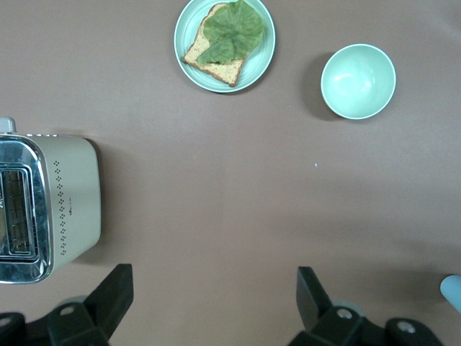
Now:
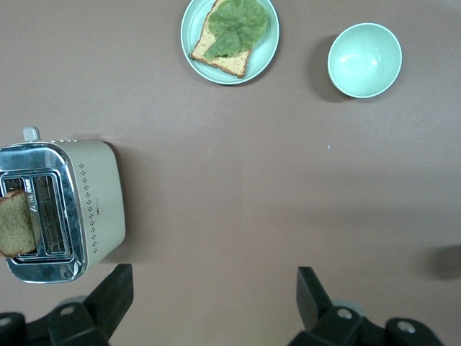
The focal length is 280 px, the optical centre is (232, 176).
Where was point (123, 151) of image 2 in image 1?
[105, 149]
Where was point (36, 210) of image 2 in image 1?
[2, 206]
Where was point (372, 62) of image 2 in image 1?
[365, 83]
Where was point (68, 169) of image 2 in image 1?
[40, 165]
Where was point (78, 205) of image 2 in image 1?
[48, 205]
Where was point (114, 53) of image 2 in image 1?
[105, 49]
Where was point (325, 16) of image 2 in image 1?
[323, 33]
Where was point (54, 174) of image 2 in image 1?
[25, 170]
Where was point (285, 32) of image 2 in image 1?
[281, 45]
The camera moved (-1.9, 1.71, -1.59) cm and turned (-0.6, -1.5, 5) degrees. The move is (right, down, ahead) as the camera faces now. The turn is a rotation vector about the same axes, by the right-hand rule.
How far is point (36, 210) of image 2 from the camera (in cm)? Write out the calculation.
In image 1: (2, 206)
Lens distortion: small
With the camera's turn undone = (2, 206) rotated by (0.6, 1.5, -5) degrees = (18, 222)
Disparity in x = 18 - 36 = -18 px
Pixels from centre = 18 - 232 = -214 px
Depth = (focal length × move right - pixels from centre × move ahead) / disparity = (280 × (-1.9) - (-214) × (-1.59)) / (-18) = (-532 - 340.26) / (-18) = -872.26 / (-18) = 48.5 cm
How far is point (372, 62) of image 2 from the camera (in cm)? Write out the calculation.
In image 1: (365, 83)
Lens distortion: small
With the camera's turn undone = (365, 83) rotated by (0.6, 1.5, -5) degrees = (366, 67)
Disparity in x = 366 - 372 = -6 px, too small to triangulate
Depth by eye ≈ 55.2 cm
